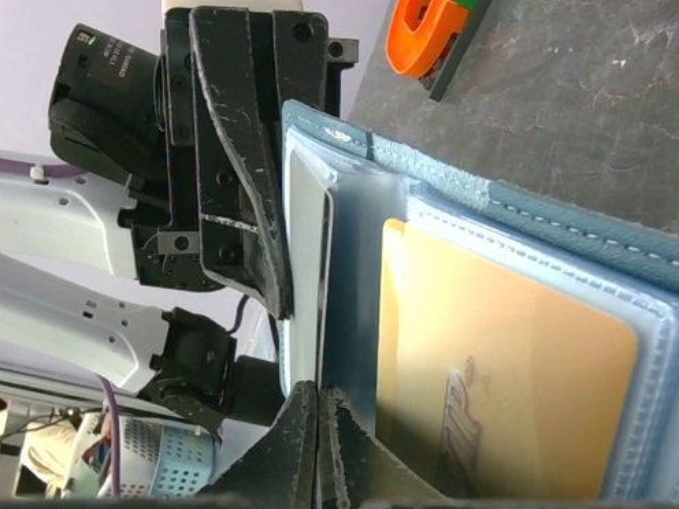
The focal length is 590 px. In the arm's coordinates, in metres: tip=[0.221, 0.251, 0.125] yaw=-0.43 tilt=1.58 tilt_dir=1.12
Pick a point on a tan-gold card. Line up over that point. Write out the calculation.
Tan-gold card: at (504, 357)
Spot straight below the gripper: (667, 479)
Offset right in the image ≈ 0.060 m, after correcting for the viewing angle (in raw pixels, the point is left of the landing spot)
Offset up in the image ≈ -0.028 m, after correcting for the viewing angle (in raw pixels, the point is above the landing spot)
Image right, in the arm's axes = (cos(yaw), sin(yaw)) = (cos(-0.43), sin(-0.43)) = (0.909, -0.417)
Image up, in the arm's axes = (-sin(yaw), cos(yaw)) = (0.417, 0.909)
Move = offset right × image right + offset up × image up = 0.060 × (0.909, -0.417) + (-0.028) × (0.417, 0.909) = (0.043, -0.050) m
New position = tip + move = (0.221, 0.251) + (0.043, -0.050) = (0.264, 0.201) m
Length of the move = √(0.043² + (-0.050)²) = 0.066 m
Lined up before the move (within 0.02 m)? 0.066 ≥ 0.02, so no
